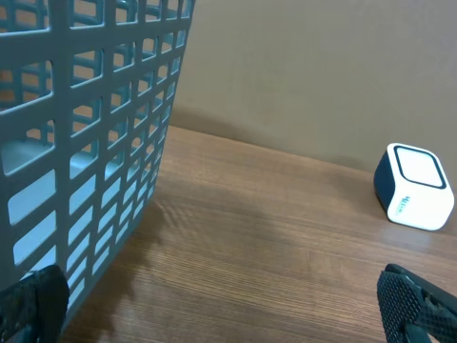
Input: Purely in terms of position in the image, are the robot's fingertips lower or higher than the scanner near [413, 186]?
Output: lower
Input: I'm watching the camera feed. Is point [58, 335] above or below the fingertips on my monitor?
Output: below
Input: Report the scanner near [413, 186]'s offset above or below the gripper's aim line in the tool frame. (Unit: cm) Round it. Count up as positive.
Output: -14
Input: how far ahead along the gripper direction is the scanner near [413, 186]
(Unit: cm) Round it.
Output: 33
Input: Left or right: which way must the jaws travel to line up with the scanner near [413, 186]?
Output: right
